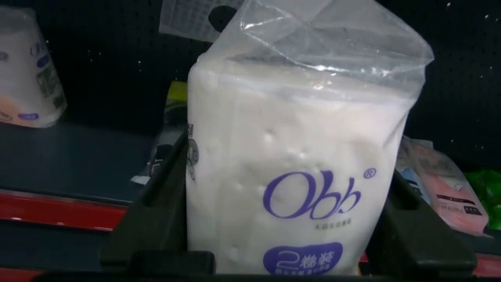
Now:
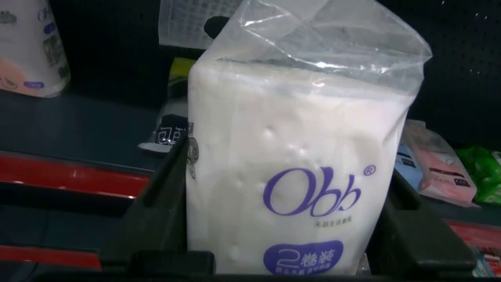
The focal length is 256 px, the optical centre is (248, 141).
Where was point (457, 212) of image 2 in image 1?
[468, 242]
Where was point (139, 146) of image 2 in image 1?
[132, 179]
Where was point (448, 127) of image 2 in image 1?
[457, 145]
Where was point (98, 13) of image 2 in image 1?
[95, 39]
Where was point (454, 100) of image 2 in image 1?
[463, 119]
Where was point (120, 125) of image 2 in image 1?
[115, 155]
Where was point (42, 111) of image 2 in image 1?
[37, 142]
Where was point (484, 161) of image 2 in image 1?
[496, 186]
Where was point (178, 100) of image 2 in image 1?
[175, 128]
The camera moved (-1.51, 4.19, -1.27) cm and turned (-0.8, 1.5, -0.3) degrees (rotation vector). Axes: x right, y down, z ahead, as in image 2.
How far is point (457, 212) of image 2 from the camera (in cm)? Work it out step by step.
Match in image 1: (468, 242)
Lens distortion: small
Corrected for the turn = (468, 242) rotated by (0.8, -1.5, 0.3) degrees = (455, 237)
Shift in y = 237 − 212 = 25 px
Pixels from centre = 237 − 141 = 96 px
Depth = (focal length × move down − pixels from centre × move ahead) ÷ shift = (256 × 4.19 − 96 × (-1.27)) ÷ 25 = (1072.64 − (-121.92)) ÷ 25 = 1194.56 ÷ 25 = 47.8 cm
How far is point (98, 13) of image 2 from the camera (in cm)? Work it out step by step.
Match in image 1: (95, 39)
Lens distortion: small
Corrected for the turn = (95, 39) rotated by (0.8, -1.5, 0.3) degrees = (85, 32)
Shift in y = 32 − 13 = 19 px
Pixels from centre = 32 − 141 = -109 px
Depth = (focal length × move down − pixels from centre × move ahead) ÷ shift = (256 × 4.19 − (-109) × (-1.27)) ÷ 19 = (1072.64 − 138.43) ÷ 19 = 934.21 ÷ 19 = 49.2 cm
